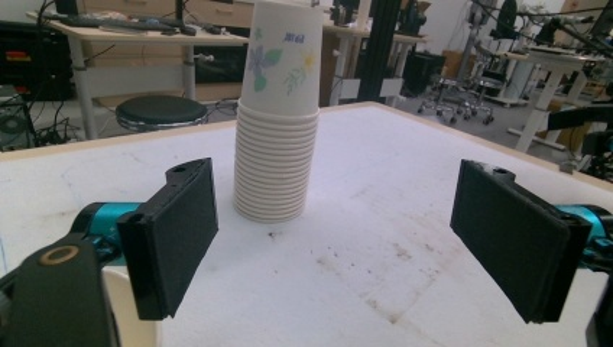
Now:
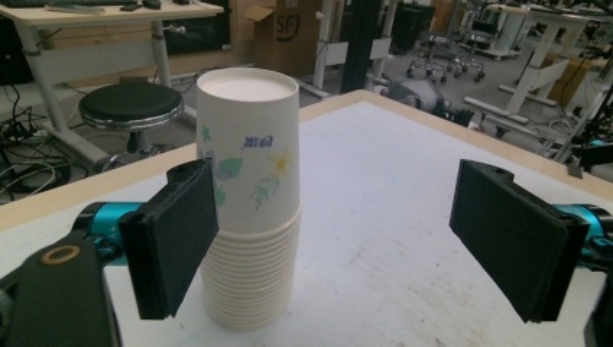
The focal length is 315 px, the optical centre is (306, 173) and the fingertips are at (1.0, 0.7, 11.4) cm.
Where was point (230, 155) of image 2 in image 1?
[274, 47]
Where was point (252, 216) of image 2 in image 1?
[284, 99]
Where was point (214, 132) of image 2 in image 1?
[264, 30]
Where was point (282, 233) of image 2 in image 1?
[305, 123]
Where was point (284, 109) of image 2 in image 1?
[313, 15]
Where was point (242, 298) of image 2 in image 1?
[263, 183]
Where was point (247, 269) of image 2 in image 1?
[274, 151]
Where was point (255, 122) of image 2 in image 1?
[293, 21]
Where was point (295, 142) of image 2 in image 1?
[318, 48]
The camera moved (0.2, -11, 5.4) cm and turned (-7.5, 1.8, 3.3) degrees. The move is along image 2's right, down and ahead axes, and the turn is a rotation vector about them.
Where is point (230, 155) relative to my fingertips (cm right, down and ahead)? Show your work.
Match in image 1: (274, 47)
Lens distortion: small
Without the rotation = (274, 47) rotated by (7.5, -1.8, -3.3) degrees = (253, -2)
Parallax in y = -2 - 155 = -157 px
Pixels from centre = -2 - 173 = -175 px
Depth = (focal length · move down - pixels from centre · move ahead) / parallax = (315 · (-11) - (-175) · 5.4) / (-157) = (-3465 - (-945)) / (-157) = -2520 / (-157) = 16.1 cm
Right of the camera = (x - centre x) · depth / focal length = (230 - 306) · 16.1 / 315 = -3.9 cm
Down from the camera = (y - centre y) · depth / focal length = (155 - 173) · 16.1 / 315 = -0.9 cm
From the fingertips = (right, down, depth) - fingertips = (-3.9, -0.9, 16.1) - (1.0, 0.7, 11.4) = (-4.9, -1.6, 4.7) cm
Between the fingers? no
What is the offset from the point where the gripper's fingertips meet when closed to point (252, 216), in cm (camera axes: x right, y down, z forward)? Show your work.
Match in image 1: (284, 99)
Lens distortion: small
Without the rotation = (284, 99) rotated by (7.5, -1.8, -3.3) degrees = (267, 55)
Parallax in y = 55 - 216 = -161 px
Pixels from centre = 55 - 173 = -118 px
Depth = (focal length · move down - pixels from centre · move ahead) / parallax = (315 · (-11) - (-118) · 5.4) / (-161) = (-3465 - (-637.2)) / (-161) = -2827.8 / (-161) = 17.6 cm
Right of the camera = (x - centre x) · depth / focal length = (252 - 306) · 17.6 / 315 = -3.0 cm
Down from the camera = (y - centre y) · depth / focal length = (216 - 173) · 17.6 / 315 = 2.4 cm
From the fingertips = (right, down, depth) - fingertips = (-3.0, 2.4, 17.6) - (1.0, 0.7, 11.4) = (-4.0, 1.7, 6.2) cm
Between the fingers? no
